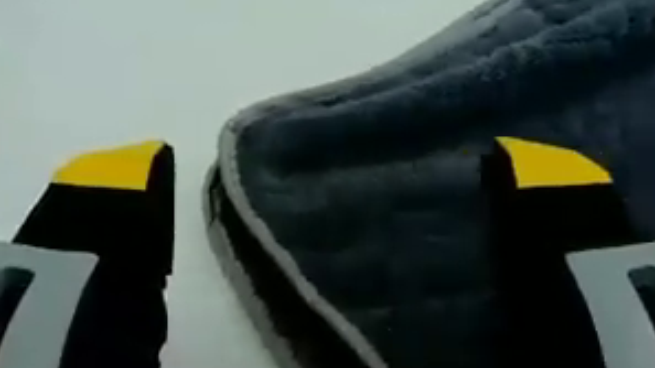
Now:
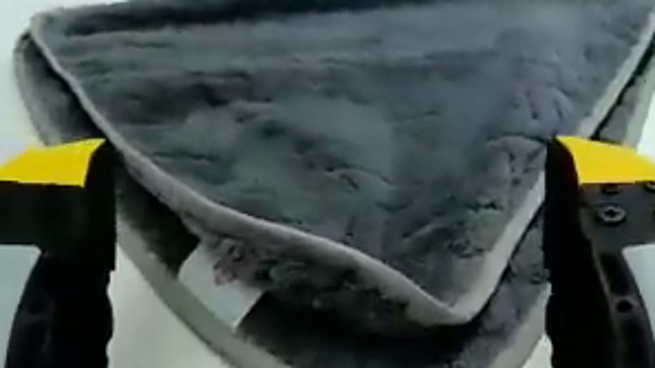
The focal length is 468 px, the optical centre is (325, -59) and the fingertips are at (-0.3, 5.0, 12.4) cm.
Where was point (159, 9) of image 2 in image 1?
[434, 114]
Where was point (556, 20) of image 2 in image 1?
out of view
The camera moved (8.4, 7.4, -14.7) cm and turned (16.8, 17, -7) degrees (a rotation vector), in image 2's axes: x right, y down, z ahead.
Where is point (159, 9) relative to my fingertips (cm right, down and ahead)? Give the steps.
Same point in image 1: (434, 114)
Lens distortion: large, but it mostly cancels out here
With the camera's turn undone = (434, 114) rotated by (-16.8, -17, 7) degrees = (264, 295)
Parallax in y = 295 - 9 = 286 px
Pixels from centre = 295 - (-59) = 354 px
Depth = (focal length × move down - pixels from centre × move ahead) / parallax = (468 × 7.4 - 354 × (-14.7)) / 286 = (3463.2 - (-5203.8)) / 286 = 8667 / 286 = 30.3 cm
Right of the camera ≈ -11.3 cm
Down from the camera ≈ 4.7 cm
Offset = (right, down, depth) - fingertips = (-11.3, 4.7, 30.3) - (-0.3, 5.0, 12.4) = (-11.0, -0.3, 17.9) cm
Between the fingers? no
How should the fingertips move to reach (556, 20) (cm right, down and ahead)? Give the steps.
Same point in image 1: out of view, so can't triangulate
Depth by eye ≈ 27.6 cm
Right of the camera ≈ 15.1 cm
Down from the camera ≈ 5.2 cm
Offset = (right, down, depth) - fingertips = (15.1, 5.2, 27.6) - (-0.3, 5.0, 12.4) = (15.4, 0.2, 15.2) cm
Between the fingers? no
